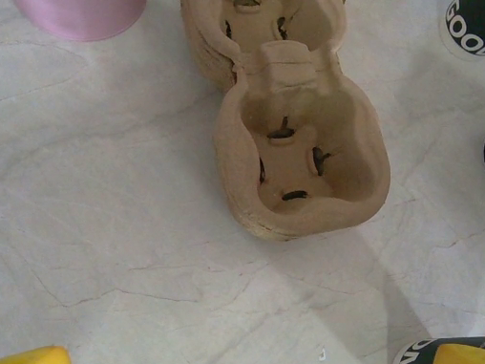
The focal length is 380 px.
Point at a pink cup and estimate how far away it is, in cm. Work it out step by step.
Location: (74, 17)
Endpoints: (28, 17), (137, 17)
Apparent size = 137 - 28 = 109 px
Physical size: about 8.2 cm
Distance = focal length * physical size / apparent size = 380 * 8.2 / 109 = 28.6 cm
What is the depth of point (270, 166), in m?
0.271
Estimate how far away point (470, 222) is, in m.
0.346
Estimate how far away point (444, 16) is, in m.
0.379
